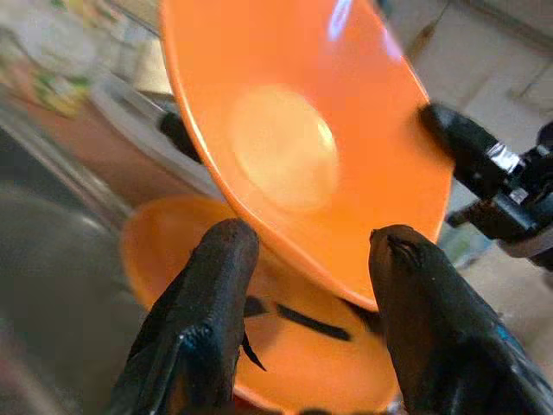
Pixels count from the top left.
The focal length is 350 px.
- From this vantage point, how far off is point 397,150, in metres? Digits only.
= 0.274
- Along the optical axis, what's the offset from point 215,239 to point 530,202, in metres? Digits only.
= 0.153
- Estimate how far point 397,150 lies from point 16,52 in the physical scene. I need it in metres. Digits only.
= 0.347
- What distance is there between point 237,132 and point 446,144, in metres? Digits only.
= 0.163
